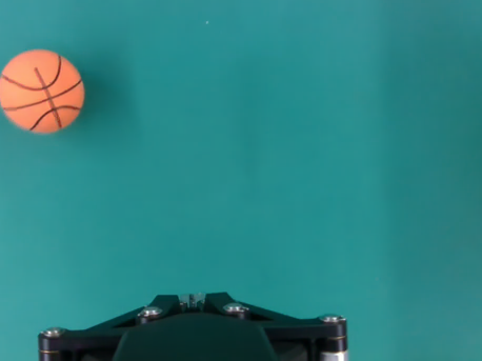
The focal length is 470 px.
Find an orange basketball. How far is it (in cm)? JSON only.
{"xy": [40, 85], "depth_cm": 33.3}
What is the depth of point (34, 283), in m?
0.41
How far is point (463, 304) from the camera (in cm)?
42.6
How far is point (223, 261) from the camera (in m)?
0.41
